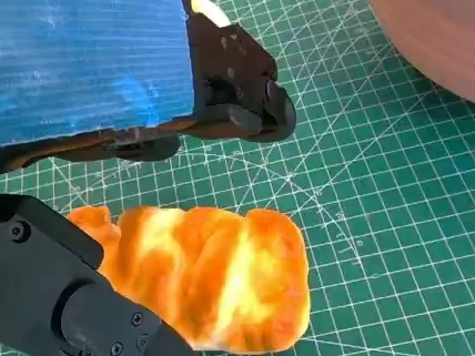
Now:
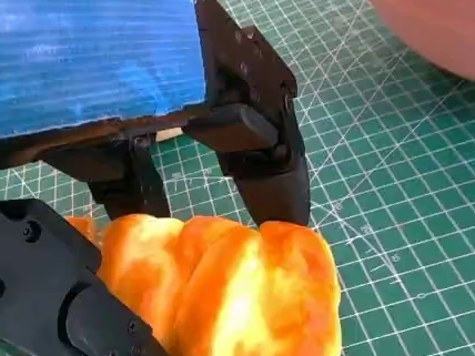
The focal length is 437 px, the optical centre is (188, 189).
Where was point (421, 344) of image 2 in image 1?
[369, 314]
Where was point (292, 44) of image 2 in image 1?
[293, 19]
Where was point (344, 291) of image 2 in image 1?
[315, 268]
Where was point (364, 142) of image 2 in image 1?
[348, 132]
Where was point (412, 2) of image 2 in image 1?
[404, 26]
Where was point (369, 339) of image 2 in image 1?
[329, 308]
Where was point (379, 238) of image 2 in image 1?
[348, 225]
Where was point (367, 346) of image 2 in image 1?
[328, 313]
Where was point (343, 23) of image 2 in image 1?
[344, 1]
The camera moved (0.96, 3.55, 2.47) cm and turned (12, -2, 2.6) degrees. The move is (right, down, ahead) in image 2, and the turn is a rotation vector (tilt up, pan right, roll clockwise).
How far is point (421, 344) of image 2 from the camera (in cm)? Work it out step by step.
Match in image 1: (369, 314)
Lens distortion: small
With the camera's turn undone = (369, 314) rotated by (-12, 2, -2.6) degrees = (412, 414)
Shift in y = 414 - 344 = 70 px
Pixels from centre = 414 - 189 = 225 px
Depth = (focal length · move down - pixels from centre · move ahead) / shift = (437 · 3.55 - 225 · 2.47) / 70 = (1551.35 - 555.75) / 70 = 995.6 / 70 = 14.2 cm
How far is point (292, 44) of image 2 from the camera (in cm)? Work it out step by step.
Match in image 1: (293, 19)
Lens distortion: small
With the camera's turn undone = (293, 19) rotated by (-12, 2, -2.6) degrees = (297, 112)
Shift in y = 112 - 44 = 68 px
Pixels from centre = 112 - 189 = -77 px
Depth = (focal length · move down - pixels from centre · move ahead) / shift = (437 · 3.55 - (-77) · 2.47) / 68 = (1551.35 - (-190.19)) / 68 = 1741.54 / 68 = 25.6 cm
